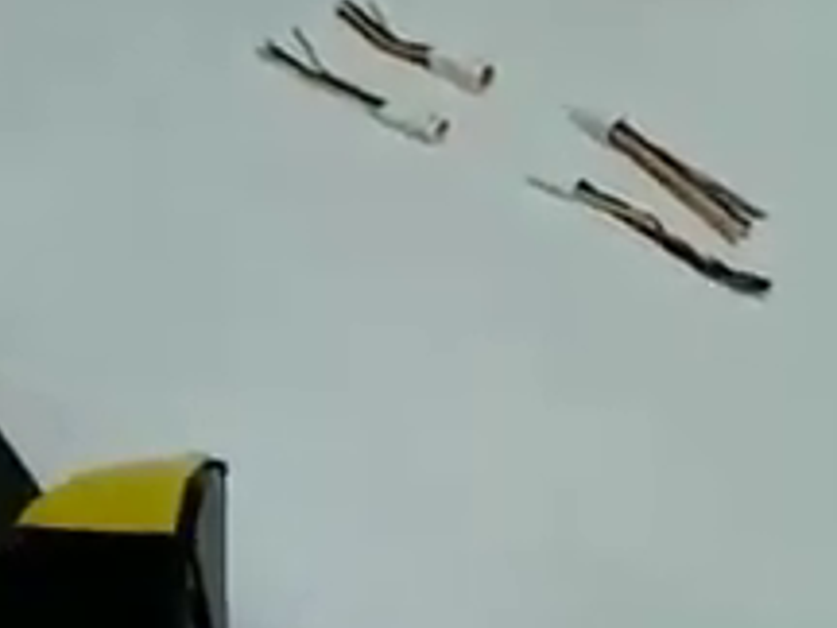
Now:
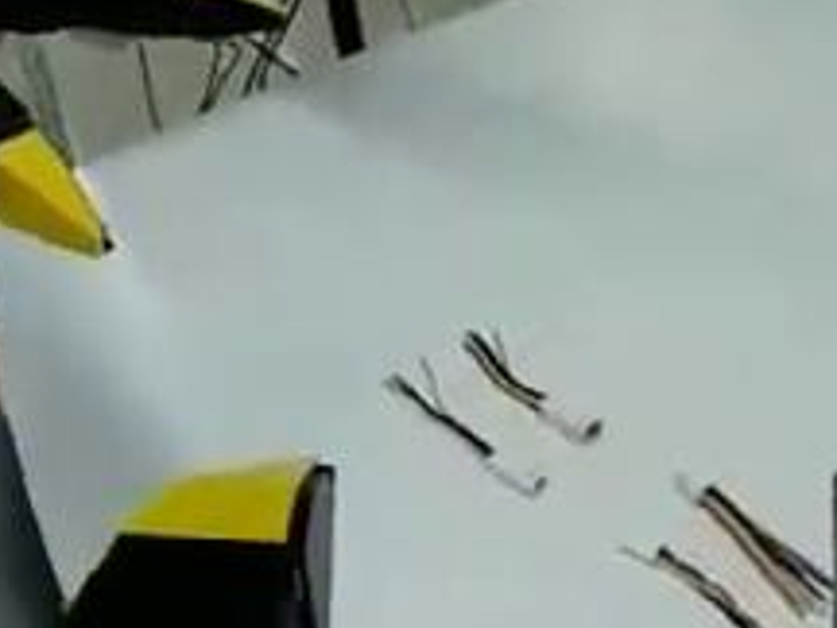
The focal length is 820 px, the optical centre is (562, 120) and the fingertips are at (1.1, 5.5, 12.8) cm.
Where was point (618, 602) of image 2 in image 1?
[530, 227]
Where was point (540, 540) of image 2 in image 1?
[442, 177]
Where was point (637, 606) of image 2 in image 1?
[551, 230]
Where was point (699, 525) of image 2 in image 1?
[609, 159]
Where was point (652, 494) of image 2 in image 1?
[554, 131]
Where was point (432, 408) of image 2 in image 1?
[311, 70]
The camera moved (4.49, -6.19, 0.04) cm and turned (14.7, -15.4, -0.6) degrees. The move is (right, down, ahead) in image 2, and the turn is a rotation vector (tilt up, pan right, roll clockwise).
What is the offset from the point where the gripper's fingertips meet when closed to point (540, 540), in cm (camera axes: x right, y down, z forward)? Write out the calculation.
Same point in image 1: (442, 177)
Lens distortion: too large to triangulate
Estimated depth: about 27.9 cm
Right of the camera: about -0.8 cm
Down from the camera: about 15.8 cm
From the fingertips = (right, down, depth) - fingertips = (-0.8, 15.8, 27.9) - (1.1, 5.5, 12.8) = (-1.9, 10.3, 15.1) cm
Would the fingertips close on that exact spot? no
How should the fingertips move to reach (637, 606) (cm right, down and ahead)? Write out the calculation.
Same point in image 1: (551, 230)
Lens distortion: noticeable, but triangulation still works here
Without the rotation = (551, 230) rotated by (-14.7, 15.4, 0.6) degrees = (782, 467)
Parallax in x = 782 - 637 = 145 px
Pixels from centre = 782 - 562 = 220 px
Depth = (focal length * move right - pixels from centre * move ahead) / parallax = (820 * 4.49 - 220 * 0.04) / 145 = (3681.8 - 8.8) / 145 = 3673 / 145 = 25.3 cm
Right of the camera: about 2.7 cm
Down from the camera: about 17.3 cm
From the fingertips = (right, down, depth) - fingertips = (2.7, 17.3, 25.3) - (1.1, 5.5, 12.8) = (1.6, 11.8, 12.5) cm
Would the fingertips close on that exact spot? no
